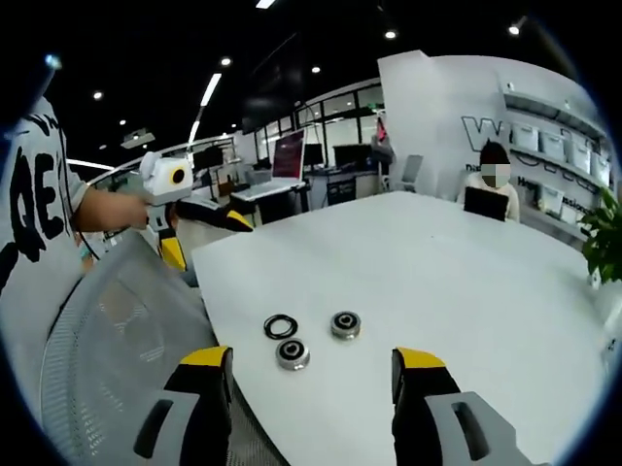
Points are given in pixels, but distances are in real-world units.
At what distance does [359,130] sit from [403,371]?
394.7cm

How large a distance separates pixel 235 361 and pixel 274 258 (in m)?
0.289

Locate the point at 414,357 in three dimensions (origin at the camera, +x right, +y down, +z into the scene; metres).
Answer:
(0.048, 0.052, 0.079)

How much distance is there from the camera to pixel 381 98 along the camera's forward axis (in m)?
2.629

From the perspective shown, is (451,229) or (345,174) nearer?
(451,229)

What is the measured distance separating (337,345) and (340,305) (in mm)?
82

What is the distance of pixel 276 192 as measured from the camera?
777mm

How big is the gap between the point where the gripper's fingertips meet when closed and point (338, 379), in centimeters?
12.3

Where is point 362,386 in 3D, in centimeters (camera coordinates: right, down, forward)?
(5.7, 15.8, 19.0)

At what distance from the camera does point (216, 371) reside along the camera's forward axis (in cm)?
7.3

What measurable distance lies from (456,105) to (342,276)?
2.529 m

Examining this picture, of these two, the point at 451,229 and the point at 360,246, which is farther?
the point at 451,229

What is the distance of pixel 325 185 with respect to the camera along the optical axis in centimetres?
218.0

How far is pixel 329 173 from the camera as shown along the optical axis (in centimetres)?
217.7

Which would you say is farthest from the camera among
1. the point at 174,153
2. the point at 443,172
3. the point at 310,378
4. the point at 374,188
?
the point at 174,153

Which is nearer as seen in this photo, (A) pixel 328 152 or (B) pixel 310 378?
(B) pixel 310 378

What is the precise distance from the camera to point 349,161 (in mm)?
3230

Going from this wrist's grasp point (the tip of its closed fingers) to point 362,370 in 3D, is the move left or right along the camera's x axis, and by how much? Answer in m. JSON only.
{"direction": "right", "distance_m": 0.056}

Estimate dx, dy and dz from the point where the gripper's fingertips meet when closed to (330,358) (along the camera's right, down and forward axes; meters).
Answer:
(0.019, 0.078, 0.107)

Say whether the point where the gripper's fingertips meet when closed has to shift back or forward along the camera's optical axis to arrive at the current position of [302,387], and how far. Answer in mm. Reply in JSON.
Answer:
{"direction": "forward", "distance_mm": 71}

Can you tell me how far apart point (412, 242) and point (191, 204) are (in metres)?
0.520

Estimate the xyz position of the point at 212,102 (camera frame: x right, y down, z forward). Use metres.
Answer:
(-1.869, -2.718, 2.775)

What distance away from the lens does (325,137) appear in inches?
150.82

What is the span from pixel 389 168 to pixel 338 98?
210.6cm

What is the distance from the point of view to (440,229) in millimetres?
579

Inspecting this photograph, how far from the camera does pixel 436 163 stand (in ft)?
6.361

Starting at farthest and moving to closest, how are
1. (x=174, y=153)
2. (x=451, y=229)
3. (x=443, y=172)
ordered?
(x=174, y=153), (x=443, y=172), (x=451, y=229)
